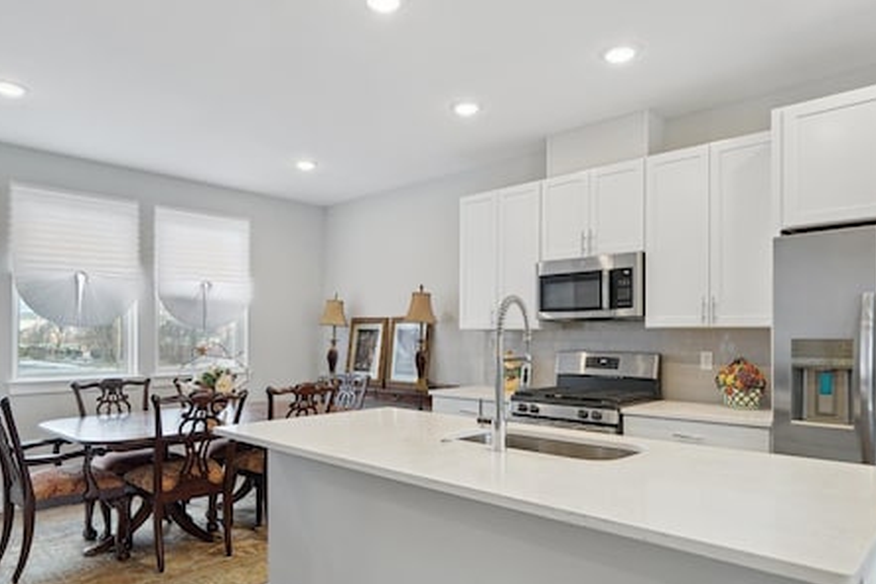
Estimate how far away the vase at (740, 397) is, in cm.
327.5
